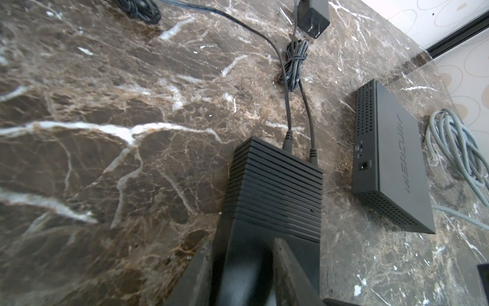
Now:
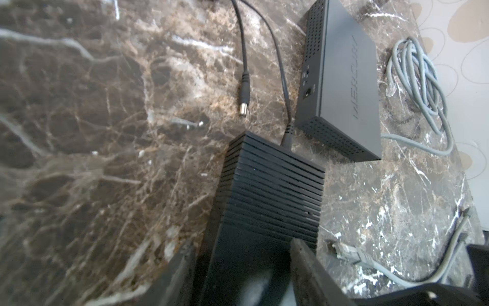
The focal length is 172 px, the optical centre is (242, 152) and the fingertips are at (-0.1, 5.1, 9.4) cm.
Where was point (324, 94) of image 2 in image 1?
[380, 170]
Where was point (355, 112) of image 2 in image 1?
[407, 186]
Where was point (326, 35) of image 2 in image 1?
[377, 117]
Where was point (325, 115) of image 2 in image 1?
[383, 190]
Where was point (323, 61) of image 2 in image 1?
[377, 140]
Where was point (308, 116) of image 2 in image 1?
[367, 189]
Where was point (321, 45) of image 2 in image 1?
[373, 126]
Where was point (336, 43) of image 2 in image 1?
[385, 123]
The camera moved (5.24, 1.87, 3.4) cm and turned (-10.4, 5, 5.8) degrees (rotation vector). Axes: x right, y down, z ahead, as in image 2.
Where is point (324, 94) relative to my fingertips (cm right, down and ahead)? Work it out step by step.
Match in image 1: (380, 170)
Lens distortion: small
Corrected for the turn = (380, 170) rotated by (10.4, -5, -5.8) degrees = (357, 126)
Shift in x = 357 - 324 = 33 px
Pixels from centre = 357 - 242 = 115 px
Depth = (focal length × move right - pixels from centre × move ahead) / shift = (172 × 5.24 - 115 × 3.4) / 33 = (901.28 - 391) / 33 = 510.28 / 33 = 15.5 cm
Right of the camera ≈ 7.4 cm
Down from the camera ≈ -4.9 cm
From the fingertips = (right, down, depth) - fingertips = (7.4, -4.9, 15.5) - (-0.1, 5.1, 9.4) = (7.5, -10.0, 6.1) cm
Is that point where the fingertips would close? no
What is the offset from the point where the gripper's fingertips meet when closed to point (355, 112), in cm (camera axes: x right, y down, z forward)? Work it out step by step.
Match in image 1: (407, 186)
Lens distortion: small, but non-square pixels can throw off triangulation
Estimated depth ≈ 17.2 cm
Right of the camera ≈ 11.4 cm
Down from the camera ≈ -3.7 cm
From the fingertips = (right, down, depth) - fingertips = (11.4, -3.7, 17.2) - (-0.1, 5.1, 9.4) = (11.5, -8.8, 7.8) cm
Is that point where the fingertips would close? no
